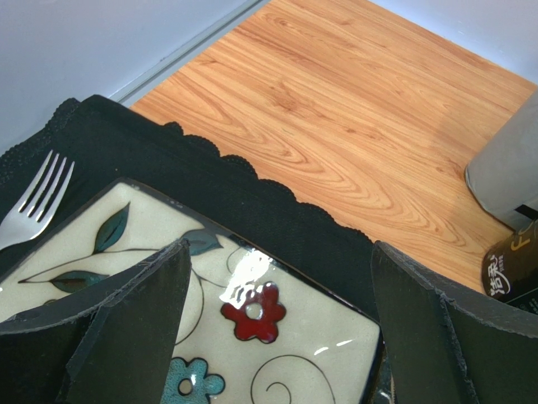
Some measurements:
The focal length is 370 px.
For 'the gripper does not have the fork at [20, 219] on its ___ side' to be accurate in the camera view, which word goes in the blank, left or right?
(a) left
(b) right
Answer:
b
If the gripper is at the image centre, which way, left or right, must it move in the image to reach the fork at [20, 219]?
(a) left
(b) right
Answer:
a
